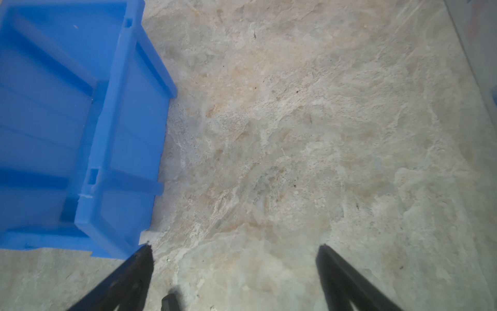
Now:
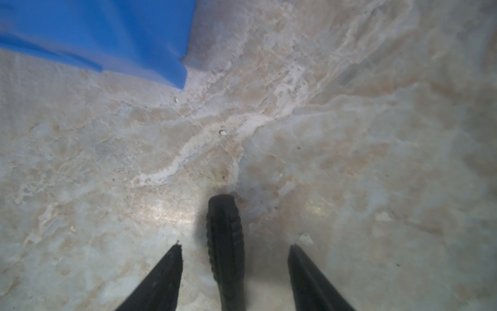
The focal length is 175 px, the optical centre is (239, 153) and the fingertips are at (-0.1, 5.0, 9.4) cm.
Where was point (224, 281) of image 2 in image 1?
out of view
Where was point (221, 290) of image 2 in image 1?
out of view
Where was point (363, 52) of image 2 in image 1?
[222, 214]
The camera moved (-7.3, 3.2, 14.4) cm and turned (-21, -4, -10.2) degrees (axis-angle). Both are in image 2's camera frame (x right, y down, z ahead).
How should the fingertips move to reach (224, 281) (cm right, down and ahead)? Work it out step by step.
In image 1: out of view, so can't triangulate
Depth by eye ≈ 9.6 cm
Right of the camera ≈ -0.8 cm
Down from the camera ≈ 6.6 cm
From the fingertips = (right, down, depth) - fingertips = (-0.8, 6.6, 9.6) - (-0.1, 5.0, 9.4) = (-0.7, 1.6, 0.2) cm
Between the fingers? maybe
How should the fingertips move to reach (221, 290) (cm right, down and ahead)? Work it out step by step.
In image 1: out of view, so can't triangulate
Depth by eye ≈ 9.9 cm
Right of the camera ≈ -1.0 cm
Down from the camera ≈ 7.3 cm
From the fingertips = (right, down, depth) - fingertips = (-1.0, 7.3, 9.9) - (-0.1, 5.0, 9.4) = (-0.9, 2.3, 0.5) cm
Between the fingers? no
